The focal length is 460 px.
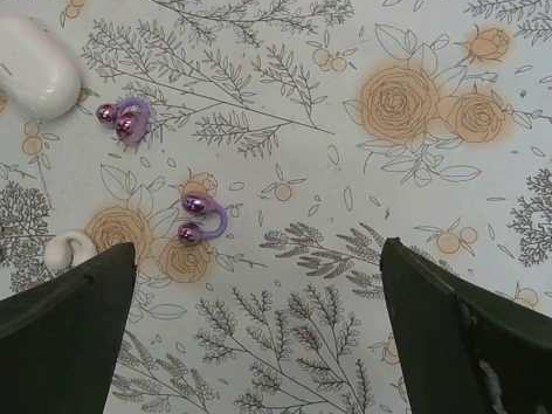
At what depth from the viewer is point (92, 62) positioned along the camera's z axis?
0.264m

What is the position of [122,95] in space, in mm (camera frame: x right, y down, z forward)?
(-89, -65, 261)

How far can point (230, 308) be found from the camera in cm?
24.9

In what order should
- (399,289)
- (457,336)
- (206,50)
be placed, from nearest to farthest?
(457,336) < (399,289) < (206,50)

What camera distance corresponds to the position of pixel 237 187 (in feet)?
0.826

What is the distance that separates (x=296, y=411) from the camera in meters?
0.243

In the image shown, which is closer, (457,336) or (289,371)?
(457,336)

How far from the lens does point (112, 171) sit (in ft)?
0.851

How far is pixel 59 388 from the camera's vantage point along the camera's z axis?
0.095 metres

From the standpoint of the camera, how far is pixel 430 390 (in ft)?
0.361

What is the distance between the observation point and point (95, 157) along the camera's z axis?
26.1 centimetres

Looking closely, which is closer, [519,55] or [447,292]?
[447,292]

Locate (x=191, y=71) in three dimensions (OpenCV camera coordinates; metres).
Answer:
(-0.048, -0.077, 0.257)

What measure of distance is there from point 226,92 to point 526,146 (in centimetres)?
16.1

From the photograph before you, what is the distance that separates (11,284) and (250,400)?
15.3cm

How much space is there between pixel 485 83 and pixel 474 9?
0.133ft

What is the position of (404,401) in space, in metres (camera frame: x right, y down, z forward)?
(0.065, 0.099, 0.238)

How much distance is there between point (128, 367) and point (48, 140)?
0.138 meters

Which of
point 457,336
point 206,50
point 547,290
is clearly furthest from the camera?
point 206,50

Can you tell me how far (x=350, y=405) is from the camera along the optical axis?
241mm

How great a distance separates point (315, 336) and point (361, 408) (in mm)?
43

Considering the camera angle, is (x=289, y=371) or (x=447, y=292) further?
(x=289, y=371)

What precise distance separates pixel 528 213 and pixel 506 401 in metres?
0.186
